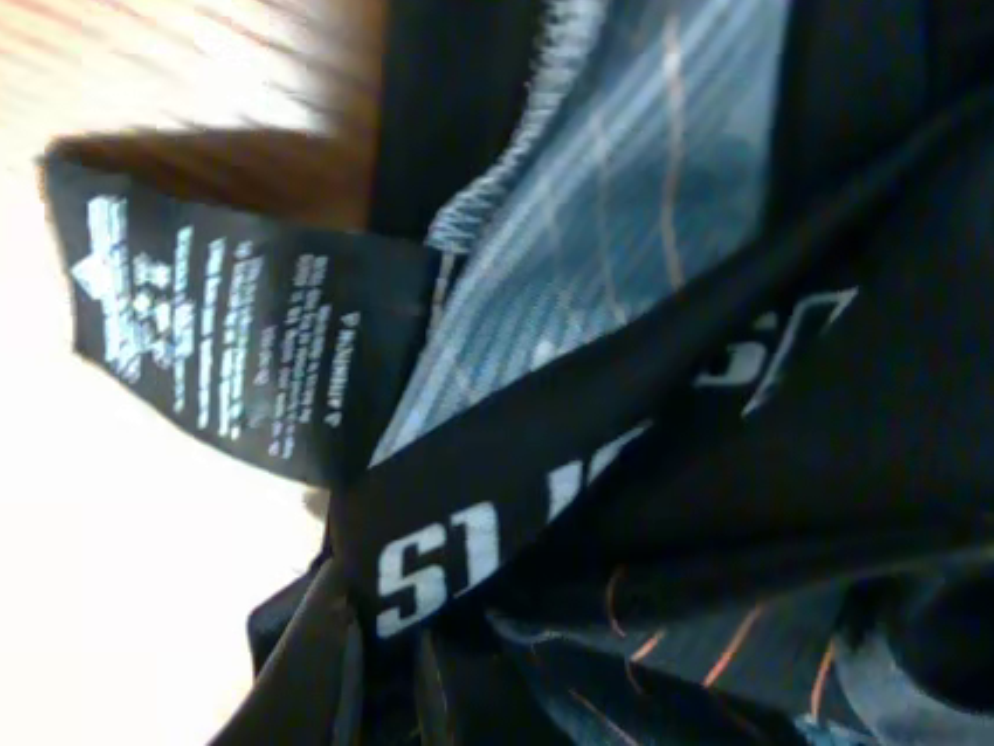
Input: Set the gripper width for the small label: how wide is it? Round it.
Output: 2 in
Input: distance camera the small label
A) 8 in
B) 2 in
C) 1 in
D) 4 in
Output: D
